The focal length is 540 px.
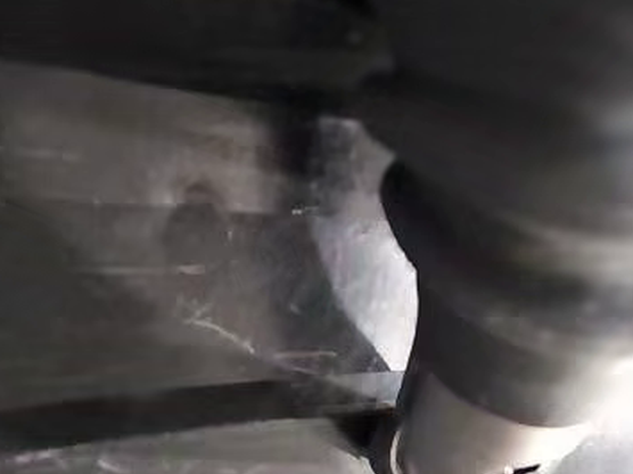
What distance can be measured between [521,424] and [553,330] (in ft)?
0.059

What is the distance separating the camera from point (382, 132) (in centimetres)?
6.4

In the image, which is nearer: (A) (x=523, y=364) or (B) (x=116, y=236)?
(A) (x=523, y=364)

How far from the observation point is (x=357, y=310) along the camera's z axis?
10.0cm

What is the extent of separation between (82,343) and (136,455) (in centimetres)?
2.3

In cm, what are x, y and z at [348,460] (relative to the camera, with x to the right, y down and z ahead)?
(0.6, 4.3, 9.8)

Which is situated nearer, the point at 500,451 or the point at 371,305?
the point at 500,451

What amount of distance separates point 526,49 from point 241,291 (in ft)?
0.208

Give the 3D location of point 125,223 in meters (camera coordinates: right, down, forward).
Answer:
(-0.034, -0.002, 0.096)

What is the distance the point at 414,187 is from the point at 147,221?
0.168 ft

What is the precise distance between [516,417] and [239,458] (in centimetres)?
5.1

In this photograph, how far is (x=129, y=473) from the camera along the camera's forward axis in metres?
0.096

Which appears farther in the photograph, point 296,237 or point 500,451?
point 296,237

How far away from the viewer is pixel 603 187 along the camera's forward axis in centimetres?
5.0

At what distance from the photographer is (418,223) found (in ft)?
0.223

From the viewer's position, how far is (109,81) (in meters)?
0.095

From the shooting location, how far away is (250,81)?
3.55 inches

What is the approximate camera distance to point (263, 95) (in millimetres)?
94

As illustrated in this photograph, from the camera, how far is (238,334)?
0.317 feet

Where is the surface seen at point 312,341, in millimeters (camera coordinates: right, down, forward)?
(-1, 19, 98)

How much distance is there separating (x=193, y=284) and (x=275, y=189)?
0.074 ft
